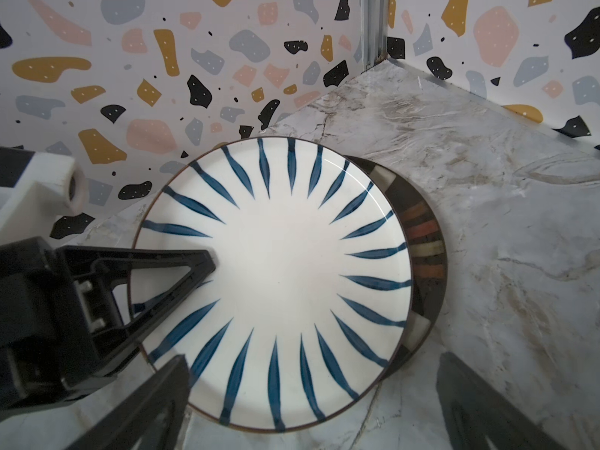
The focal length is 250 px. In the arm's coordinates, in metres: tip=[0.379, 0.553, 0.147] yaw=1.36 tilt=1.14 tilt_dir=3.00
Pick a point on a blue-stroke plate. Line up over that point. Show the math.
Blue-stroke plate: at (285, 333)
Spot straight below the gripper: (333, 395)
Error right in the image ≈ -0.032 m
Error up in the image ≈ 0.035 m
Image right, in the arm's axes = (cos(yaw), sin(yaw)) = (cos(1.36), sin(1.36)) = (0.209, 0.978)
Image up, in the arm's axes = (-sin(yaw), cos(yaw)) = (-0.978, 0.209)
Move = error right · image right + error up · image up = -0.032 · (0.209, 0.978) + 0.035 · (-0.978, 0.209) = (-0.041, -0.024) m
Target = tip + move = (0.379, 0.553) + (-0.041, -0.024) = (0.338, 0.529) m
Distance to move = √((-0.041)² + (-0.024)²) = 0.048 m
Lined up to begin with (within 0.02 m)? 0.048 ≥ 0.02, so no
